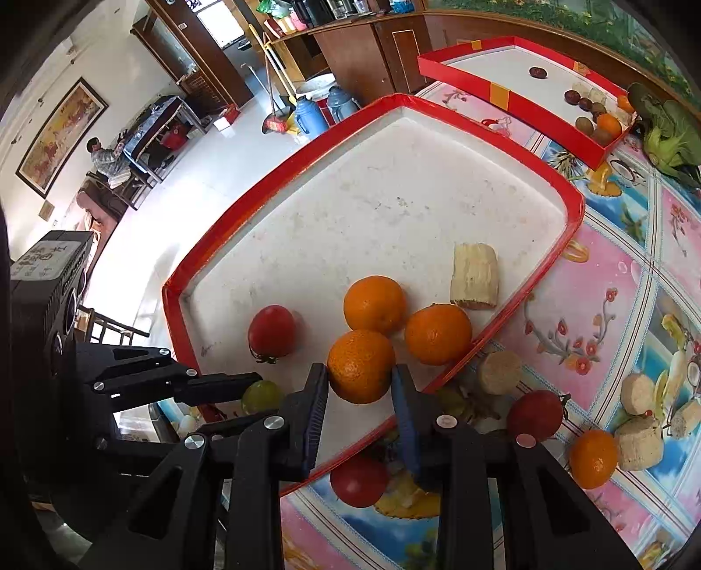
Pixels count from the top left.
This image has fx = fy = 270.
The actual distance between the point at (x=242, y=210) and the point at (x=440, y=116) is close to 19.7cm.
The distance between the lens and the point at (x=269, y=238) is 21.8cm.
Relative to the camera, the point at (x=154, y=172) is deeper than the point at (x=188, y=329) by 228.6cm.
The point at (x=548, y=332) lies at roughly 14.0cm from the camera.
